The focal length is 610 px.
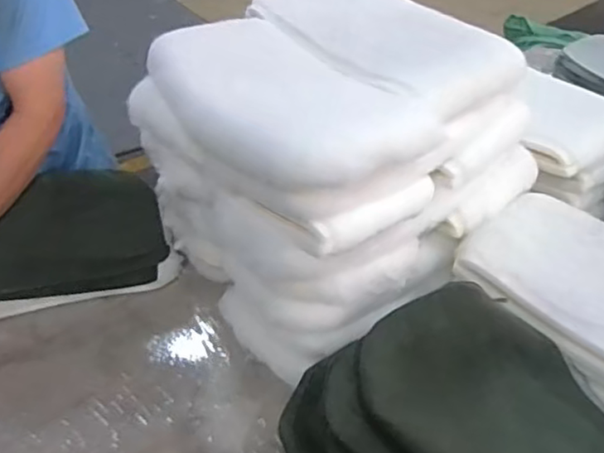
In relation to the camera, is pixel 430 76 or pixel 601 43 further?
pixel 601 43

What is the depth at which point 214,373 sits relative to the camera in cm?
94.4

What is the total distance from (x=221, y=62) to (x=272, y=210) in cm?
24.8

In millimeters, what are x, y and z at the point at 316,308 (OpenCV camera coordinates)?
(22, 104, 820)

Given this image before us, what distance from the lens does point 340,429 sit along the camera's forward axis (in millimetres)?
741

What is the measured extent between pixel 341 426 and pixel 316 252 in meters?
0.211

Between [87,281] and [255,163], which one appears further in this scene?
[87,281]

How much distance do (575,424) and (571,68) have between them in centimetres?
98.6

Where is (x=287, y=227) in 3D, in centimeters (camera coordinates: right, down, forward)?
(-1.5, -0.3, 73.4)

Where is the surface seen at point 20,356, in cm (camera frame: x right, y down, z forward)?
(-44.3, 19.9, 100.7)

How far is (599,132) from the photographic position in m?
1.044

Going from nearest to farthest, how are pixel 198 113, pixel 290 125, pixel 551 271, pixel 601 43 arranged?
1. pixel 290 125
2. pixel 198 113
3. pixel 551 271
4. pixel 601 43

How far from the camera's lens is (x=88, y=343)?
1.013 meters

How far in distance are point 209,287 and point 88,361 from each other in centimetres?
21.7

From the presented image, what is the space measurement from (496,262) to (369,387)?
0.821 ft

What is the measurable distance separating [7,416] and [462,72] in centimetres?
81.5

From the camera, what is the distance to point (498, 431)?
0.742 metres

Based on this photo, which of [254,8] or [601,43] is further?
[601,43]

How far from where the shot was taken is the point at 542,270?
82.6 cm

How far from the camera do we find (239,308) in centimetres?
96.2

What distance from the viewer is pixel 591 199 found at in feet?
3.403

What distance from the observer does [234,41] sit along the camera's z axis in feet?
2.910

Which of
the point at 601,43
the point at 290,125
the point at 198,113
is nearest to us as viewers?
the point at 290,125
